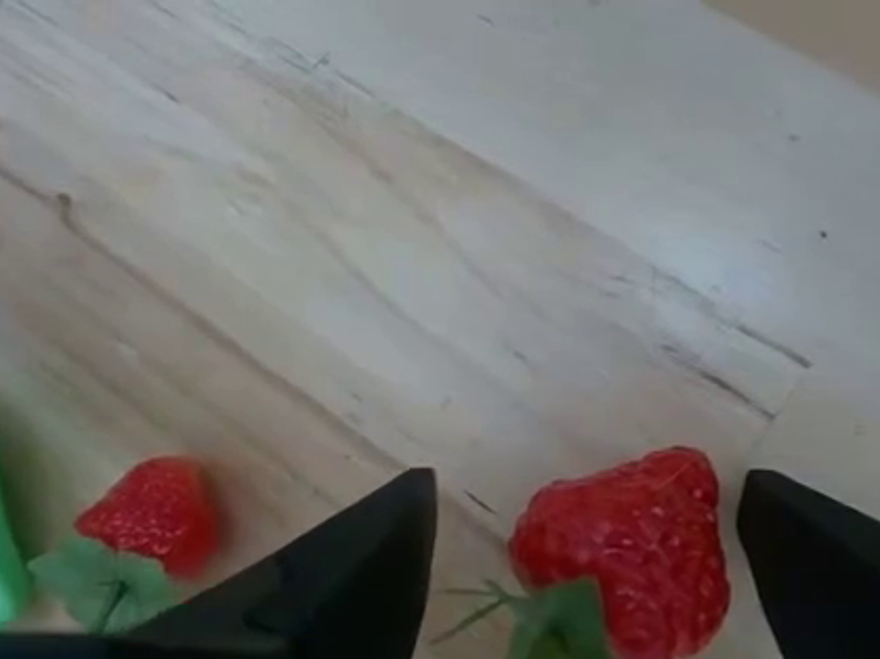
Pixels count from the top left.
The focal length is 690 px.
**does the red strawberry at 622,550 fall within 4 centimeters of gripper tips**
yes

